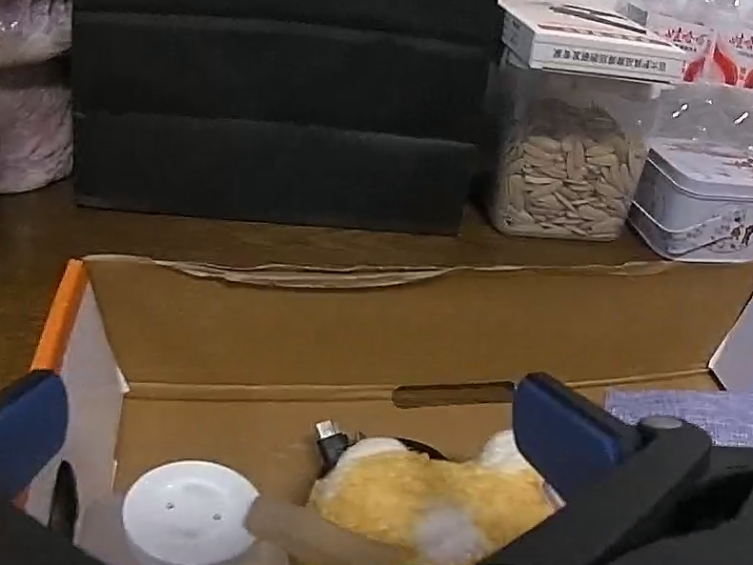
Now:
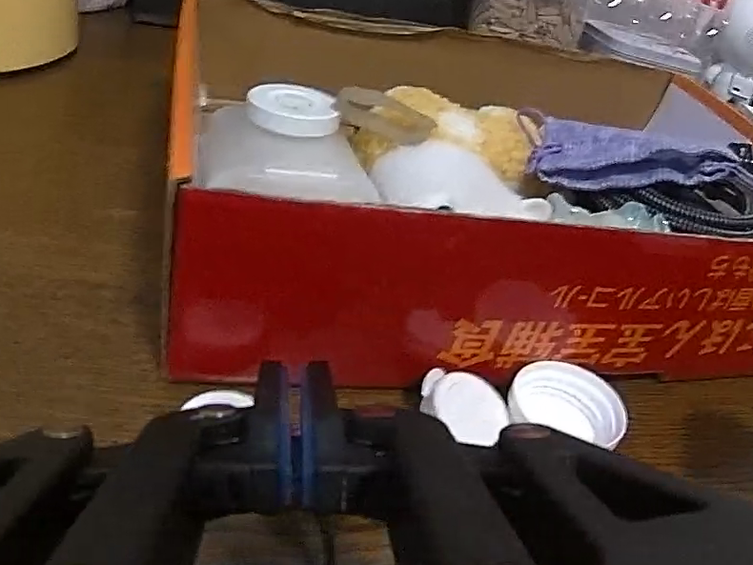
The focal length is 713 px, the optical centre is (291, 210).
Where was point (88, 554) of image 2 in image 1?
on the gripper
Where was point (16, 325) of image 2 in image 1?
out of view
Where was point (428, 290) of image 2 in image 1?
out of view
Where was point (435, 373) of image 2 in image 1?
out of view
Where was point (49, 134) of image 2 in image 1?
out of view
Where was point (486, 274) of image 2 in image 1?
out of view
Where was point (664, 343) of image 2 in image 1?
out of view
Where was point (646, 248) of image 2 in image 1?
out of view
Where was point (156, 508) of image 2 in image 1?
on the gripper
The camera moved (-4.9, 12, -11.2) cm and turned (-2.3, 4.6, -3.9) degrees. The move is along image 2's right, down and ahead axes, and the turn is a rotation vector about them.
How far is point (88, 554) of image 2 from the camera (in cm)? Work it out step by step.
Match in image 1: it moves with the camera, so can't triangulate
Estimated depth ≈ 6.4 cm
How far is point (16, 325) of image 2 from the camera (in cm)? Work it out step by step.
Match in image 1: out of view, so can't triangulate
Estimated depth ≈ 23.0 cm
